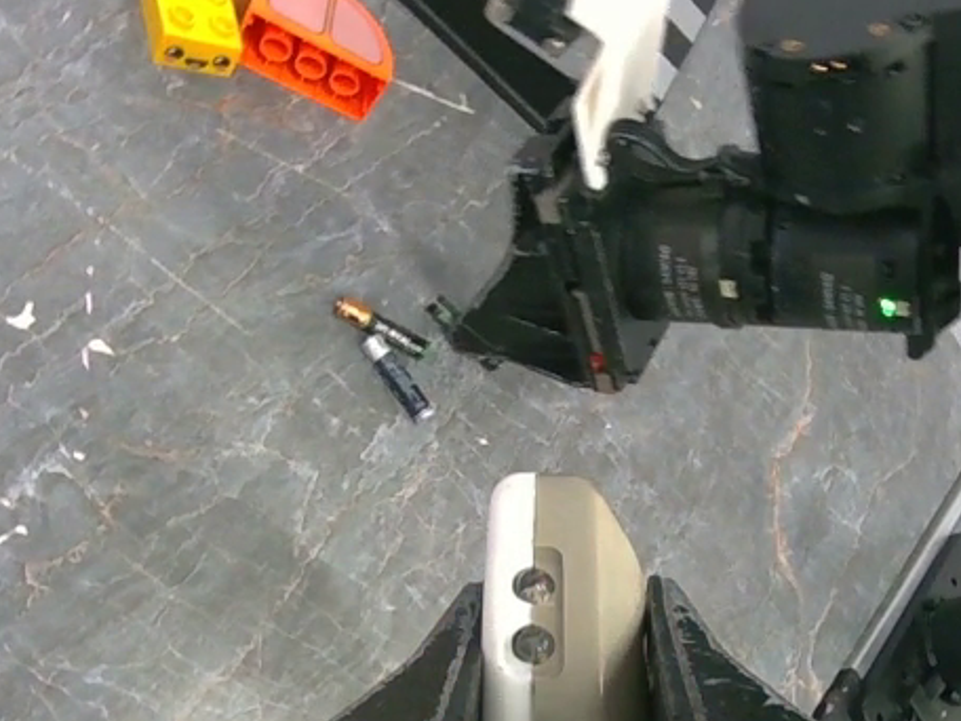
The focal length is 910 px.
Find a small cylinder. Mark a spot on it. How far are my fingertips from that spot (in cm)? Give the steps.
Where the fingertips would meet: at (571, 599), depth ≈ 14.9 cm
Small cylinder: at (380, 355), depth ≈ 38.6 cm
Ahead = object depth − fingertip depth = 38.6 − 14.9 = 23.7 cm
Right of the fingertips ≈ -8.4 cm
Down from the fingertips ≈ -7.4 cm
Total distance = √(ahead² + right² + down²) = √(23.7² + (-8.4)² + (-7.4)²) = 26.2 cm
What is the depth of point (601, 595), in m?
0.114
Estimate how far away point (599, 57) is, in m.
0.281
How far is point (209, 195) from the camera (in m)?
0.368
